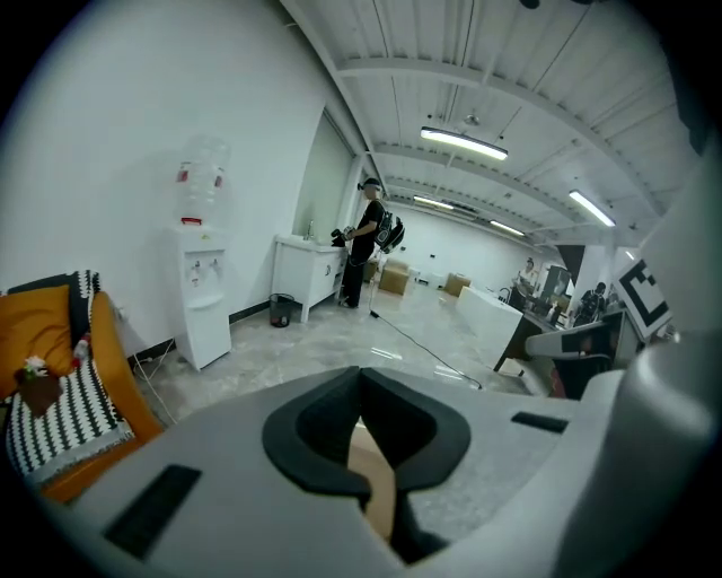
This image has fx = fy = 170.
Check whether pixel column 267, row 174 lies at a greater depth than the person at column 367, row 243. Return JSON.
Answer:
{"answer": false}
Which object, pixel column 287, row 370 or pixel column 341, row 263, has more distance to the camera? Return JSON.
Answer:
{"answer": "pixel column 341, row 263"}
